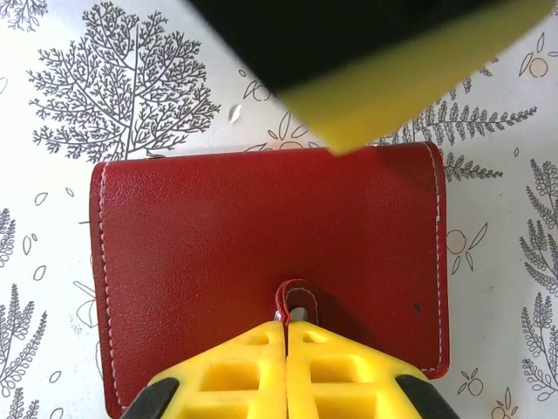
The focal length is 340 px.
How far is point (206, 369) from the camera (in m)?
0.07
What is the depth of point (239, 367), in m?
0.07
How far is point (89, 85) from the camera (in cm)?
11.7
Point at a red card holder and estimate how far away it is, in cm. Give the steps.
Position in the image: (200, 236)
Edges: (96, 291), (445, 264)
Size in pixels = √((445 - 96)² + (291 - 264)²) = 350 px
True size ≈ 10.9 cm
Depth = focal length · true size / size in pixels = 340 · 10.9 / 350 = 10.6 cm
